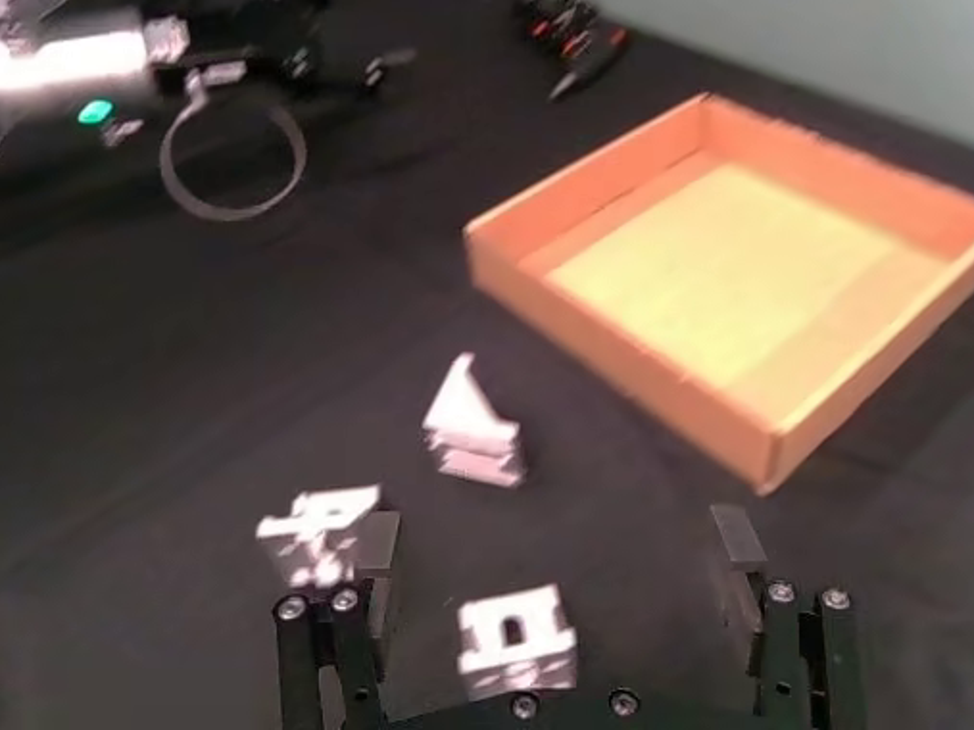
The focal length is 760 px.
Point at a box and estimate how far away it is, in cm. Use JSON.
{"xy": [742, 258], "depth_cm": 43.2}
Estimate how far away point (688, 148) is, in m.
0.51
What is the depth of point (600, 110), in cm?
57.9
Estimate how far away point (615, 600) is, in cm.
28.9
